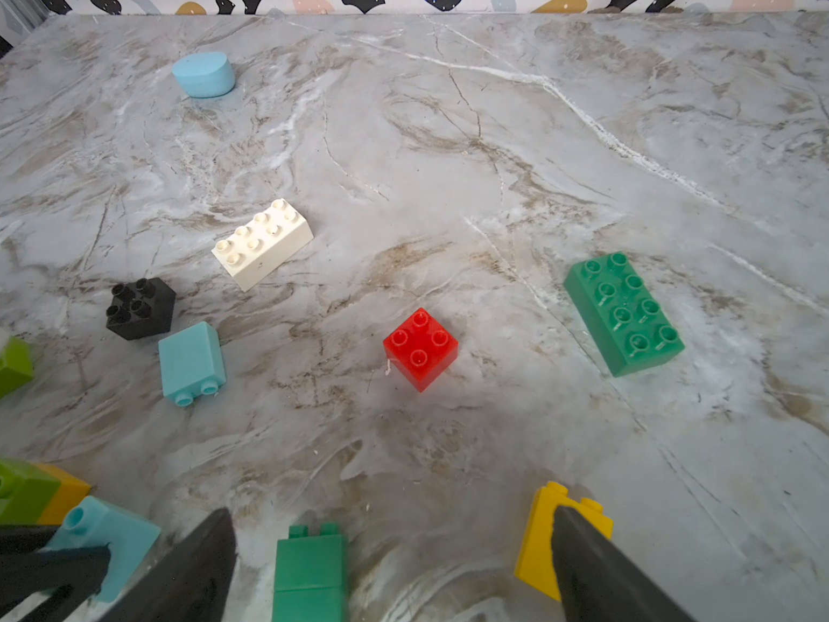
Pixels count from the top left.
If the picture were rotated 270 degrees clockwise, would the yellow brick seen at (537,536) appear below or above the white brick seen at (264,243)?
above

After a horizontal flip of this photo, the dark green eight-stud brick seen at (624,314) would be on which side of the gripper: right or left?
left

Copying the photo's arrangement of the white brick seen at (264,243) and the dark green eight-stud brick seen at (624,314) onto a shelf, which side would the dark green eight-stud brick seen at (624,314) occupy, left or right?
right

